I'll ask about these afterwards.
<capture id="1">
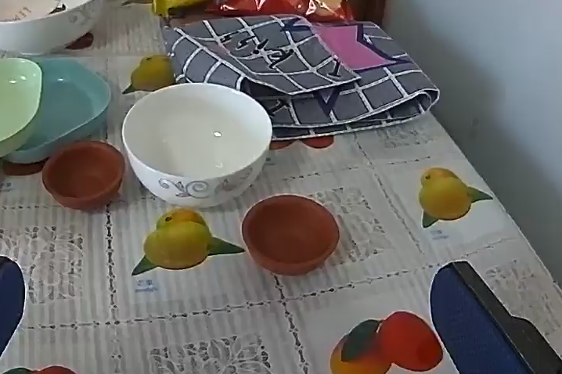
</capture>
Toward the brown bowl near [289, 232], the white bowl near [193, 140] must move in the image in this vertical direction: down.
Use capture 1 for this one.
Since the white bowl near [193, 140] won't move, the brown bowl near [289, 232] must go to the left in the image to meet it.
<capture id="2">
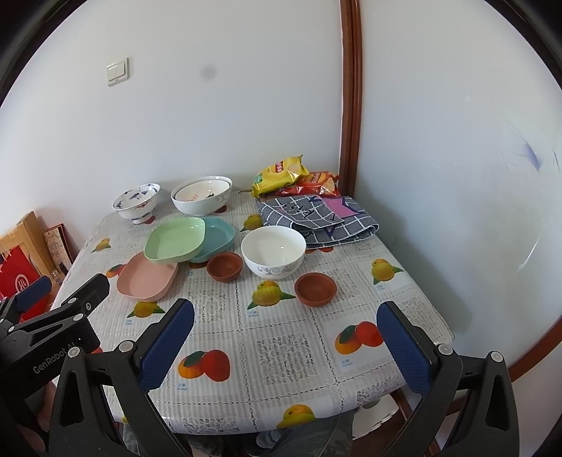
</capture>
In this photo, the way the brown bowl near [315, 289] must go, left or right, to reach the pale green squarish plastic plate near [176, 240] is left.
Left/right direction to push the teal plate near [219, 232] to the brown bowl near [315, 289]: right.
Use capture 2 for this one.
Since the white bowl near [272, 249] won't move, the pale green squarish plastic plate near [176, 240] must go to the right in the image to meet it.
